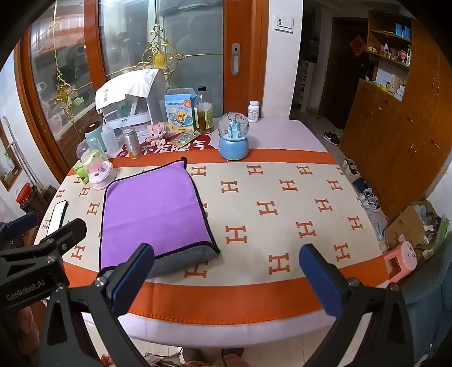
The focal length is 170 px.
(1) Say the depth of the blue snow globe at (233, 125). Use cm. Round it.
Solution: The blue snow globe at (233, 125) sits about 51 cm away.
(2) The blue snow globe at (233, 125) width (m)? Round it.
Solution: Just about 0.09 m.
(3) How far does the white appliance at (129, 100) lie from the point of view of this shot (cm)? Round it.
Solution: 57 cm, roughly.
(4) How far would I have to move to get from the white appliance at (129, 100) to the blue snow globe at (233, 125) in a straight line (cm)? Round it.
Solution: ~47 cm
